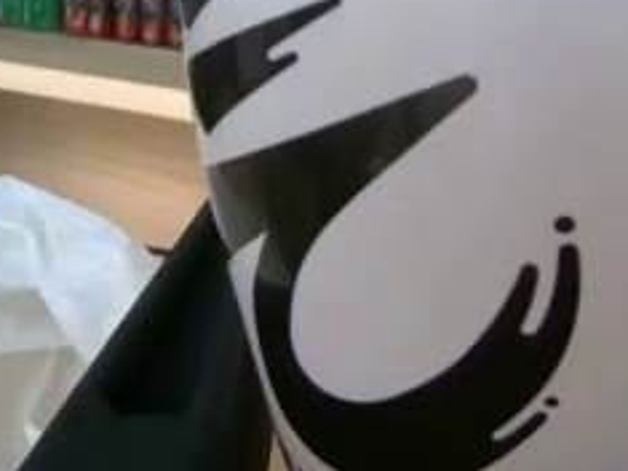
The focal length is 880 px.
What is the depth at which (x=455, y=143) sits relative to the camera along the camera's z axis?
63 millimetres

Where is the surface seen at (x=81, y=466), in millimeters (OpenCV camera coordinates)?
(-19, 19, 78)

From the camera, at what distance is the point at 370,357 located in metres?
0.074

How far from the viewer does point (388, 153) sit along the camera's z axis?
0.066 m

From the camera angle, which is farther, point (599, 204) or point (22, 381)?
point (22, 381)

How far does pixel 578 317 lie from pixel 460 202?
13mm

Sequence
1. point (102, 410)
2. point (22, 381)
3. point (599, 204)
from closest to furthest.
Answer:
point (599, 204) → point (102, 410) → point (22, 381)

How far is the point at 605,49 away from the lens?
0.058 metres

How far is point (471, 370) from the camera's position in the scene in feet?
0.230

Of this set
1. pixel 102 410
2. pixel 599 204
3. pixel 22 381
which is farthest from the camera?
pixel 22 381

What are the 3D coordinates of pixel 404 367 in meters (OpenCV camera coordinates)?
(0.007, 0.011, 0.072)

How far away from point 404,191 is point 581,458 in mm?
27

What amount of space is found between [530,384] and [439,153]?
0.020m

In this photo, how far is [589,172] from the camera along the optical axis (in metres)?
0.061

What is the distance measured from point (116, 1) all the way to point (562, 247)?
212.1 centimetres

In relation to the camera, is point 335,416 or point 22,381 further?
point 22,381

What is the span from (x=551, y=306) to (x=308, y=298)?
0.067ft

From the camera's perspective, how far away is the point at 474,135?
0.063 metres

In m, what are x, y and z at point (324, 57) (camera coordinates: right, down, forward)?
(0.001, -0.014, 0.068)

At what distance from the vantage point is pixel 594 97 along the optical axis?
0.059 m

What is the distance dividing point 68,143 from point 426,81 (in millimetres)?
678

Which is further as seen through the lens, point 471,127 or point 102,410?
point 102,410

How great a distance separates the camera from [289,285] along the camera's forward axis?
76 mm
